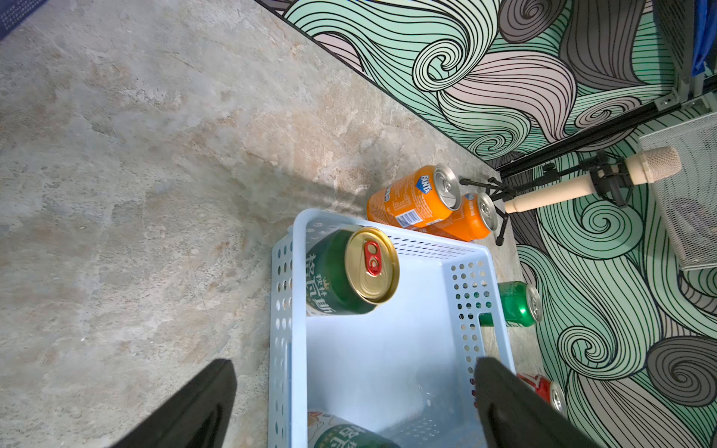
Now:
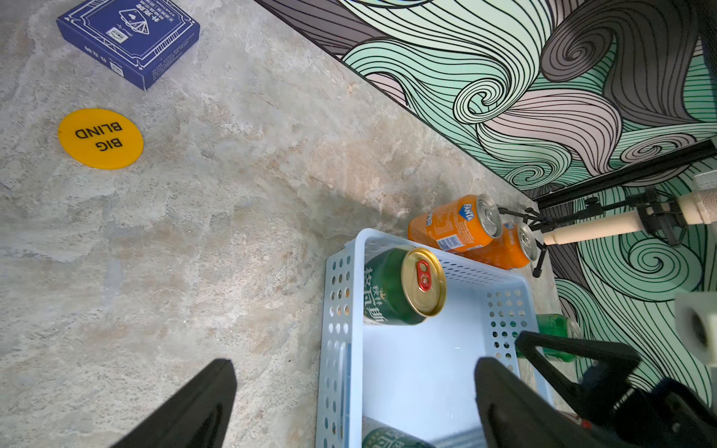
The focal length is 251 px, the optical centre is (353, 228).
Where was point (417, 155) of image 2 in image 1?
[375, 126]
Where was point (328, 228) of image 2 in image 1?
[273, 211]
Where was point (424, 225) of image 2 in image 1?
[382, 201]
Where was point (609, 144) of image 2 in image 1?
[565, 109]
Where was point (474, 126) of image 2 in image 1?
[435, 93]
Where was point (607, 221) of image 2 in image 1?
[563, 186]
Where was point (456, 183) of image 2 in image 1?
[418, 155]
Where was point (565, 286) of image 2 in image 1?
[526, 251]
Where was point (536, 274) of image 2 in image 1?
[498, 243]
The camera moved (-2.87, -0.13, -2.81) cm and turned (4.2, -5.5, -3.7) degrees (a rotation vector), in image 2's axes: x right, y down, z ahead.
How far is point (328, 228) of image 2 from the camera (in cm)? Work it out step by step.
In image 1: (273, 211)
Lens distortion: small
With the camera's turn undone = (273, 211) rotated by (-4.2, 5.5, 3.7) degrees = (300, 225)
Shift in x = 300 - 328 = -28 px
Pixels from centre = 300 - 353 = -53 px
Depth = (focal length * move right - pixels from centre * move ahead) / shift = (251 * (-2.87) - (-53) * (-2.81)) / (-28) = (-720.37 - 148.93) / (-28) = -869.3 / (-28) = 31.0 cm
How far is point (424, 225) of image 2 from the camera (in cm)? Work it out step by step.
In image 1: (382, 201)
Lens distortion: small
With the camera's turn undone = (382, 201) rotated by (-4.2, 5.5, 3.7) degrees = (408, 222)
Shift in x = 408 - 424 = -16 px
Pixels from centre = 408 - 353 = 55 px
Depth = (focal length * move right - pixels from centre * move ahead) / shift = (251 * (-2.87) - 55 * (-2.81)) / (-16) = (-720.37 - (-154.55)) / (-16) = -565.82 / (-16) = 35.4 cm
